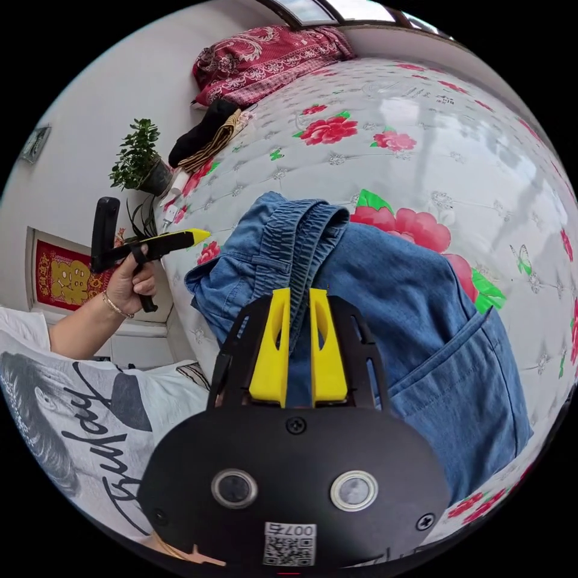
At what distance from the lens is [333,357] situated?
0.072 metres

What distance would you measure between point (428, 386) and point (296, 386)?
0.142 metres

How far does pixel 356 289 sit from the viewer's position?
16.0 cm

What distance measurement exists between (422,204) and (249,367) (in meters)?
0.262

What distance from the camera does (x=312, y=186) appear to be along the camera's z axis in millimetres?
247

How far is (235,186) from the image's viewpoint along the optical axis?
352mm

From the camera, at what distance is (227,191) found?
1.184 ft

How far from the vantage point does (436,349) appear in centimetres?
12.3

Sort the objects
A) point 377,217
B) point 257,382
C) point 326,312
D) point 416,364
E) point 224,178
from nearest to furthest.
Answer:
1. point 257,382
2. point 326,312
3. point 416,364
4. point 377,217
5. point 224,178

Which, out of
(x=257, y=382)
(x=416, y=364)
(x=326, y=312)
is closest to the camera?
(x=257, y=382)

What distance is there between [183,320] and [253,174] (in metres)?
0.366

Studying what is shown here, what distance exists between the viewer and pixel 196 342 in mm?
294

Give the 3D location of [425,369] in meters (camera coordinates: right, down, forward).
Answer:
(0.130, 0.071, 0.124)

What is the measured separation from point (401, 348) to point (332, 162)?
0.306 m

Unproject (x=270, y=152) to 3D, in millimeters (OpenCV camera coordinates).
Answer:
(-53, -352, 329)

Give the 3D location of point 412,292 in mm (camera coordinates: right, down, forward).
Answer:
(115, -3, 137)

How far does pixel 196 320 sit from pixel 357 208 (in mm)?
339

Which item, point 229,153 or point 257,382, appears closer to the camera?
point 257,382

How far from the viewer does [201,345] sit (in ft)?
0.930

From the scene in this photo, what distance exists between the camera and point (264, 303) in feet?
0.341

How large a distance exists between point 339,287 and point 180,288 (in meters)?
0.367

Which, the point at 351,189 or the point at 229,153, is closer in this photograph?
the point at 351,189

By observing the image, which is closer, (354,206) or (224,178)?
(354,206)
